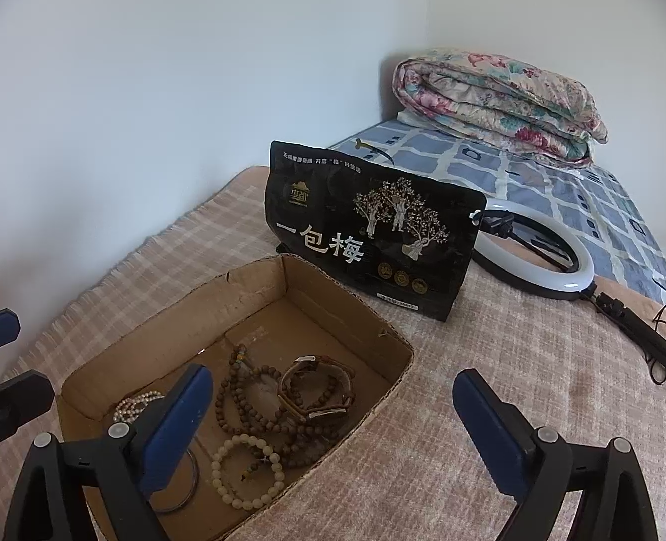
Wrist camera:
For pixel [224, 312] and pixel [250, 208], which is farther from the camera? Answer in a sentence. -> In this photo, of pixel [224, 312] and pixel [250, 208], the more distant one is pixel [250, 208].
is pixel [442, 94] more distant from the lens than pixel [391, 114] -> no
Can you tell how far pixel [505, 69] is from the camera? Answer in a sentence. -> Pixel [505, 69] is at a depth of 682 millimeters.
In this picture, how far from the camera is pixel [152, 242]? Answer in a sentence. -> Looking through the camera, pixel [152, 242] is about 403 millimeters away.
